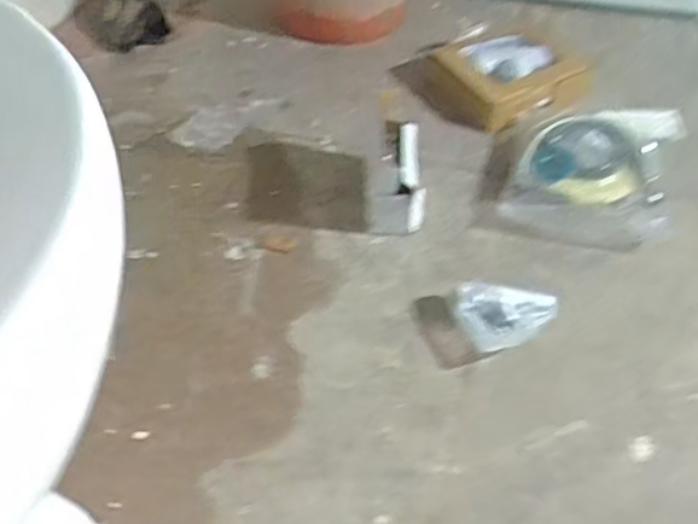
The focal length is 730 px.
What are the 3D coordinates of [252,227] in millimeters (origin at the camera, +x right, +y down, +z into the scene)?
(-101, -36, 771)

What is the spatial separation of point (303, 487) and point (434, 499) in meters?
0.10

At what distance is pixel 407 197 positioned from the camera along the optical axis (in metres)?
0.73

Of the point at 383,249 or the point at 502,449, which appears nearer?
the point at 502,449

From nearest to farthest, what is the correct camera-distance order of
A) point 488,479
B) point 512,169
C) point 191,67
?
point 488,479 → point 512,169 → point 191,67

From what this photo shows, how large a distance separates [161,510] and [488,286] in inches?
13.40

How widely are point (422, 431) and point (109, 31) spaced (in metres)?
0.72

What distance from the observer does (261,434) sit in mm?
609

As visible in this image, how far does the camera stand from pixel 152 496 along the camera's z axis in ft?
1.86

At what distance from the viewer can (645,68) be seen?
98.8 centimetres

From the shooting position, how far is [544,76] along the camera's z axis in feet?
2.92

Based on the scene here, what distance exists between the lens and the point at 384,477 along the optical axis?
0.59 meters

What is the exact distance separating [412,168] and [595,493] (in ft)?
1.13

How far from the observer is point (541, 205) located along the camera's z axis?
75.5cm

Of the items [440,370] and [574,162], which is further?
[574,162]

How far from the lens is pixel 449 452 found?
0.60m

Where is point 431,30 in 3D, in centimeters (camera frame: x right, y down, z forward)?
(12.0, -33.4, 106.2)

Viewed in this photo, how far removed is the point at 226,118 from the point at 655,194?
1.620 feet

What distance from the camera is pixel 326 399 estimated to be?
2.078ft

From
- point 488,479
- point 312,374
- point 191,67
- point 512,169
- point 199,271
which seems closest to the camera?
point 488,479

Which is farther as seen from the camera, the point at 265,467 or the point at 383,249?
the point at 383,249

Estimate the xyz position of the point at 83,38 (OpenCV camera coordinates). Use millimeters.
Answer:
(-367, -310, 1018)

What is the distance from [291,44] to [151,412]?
1.883 feet
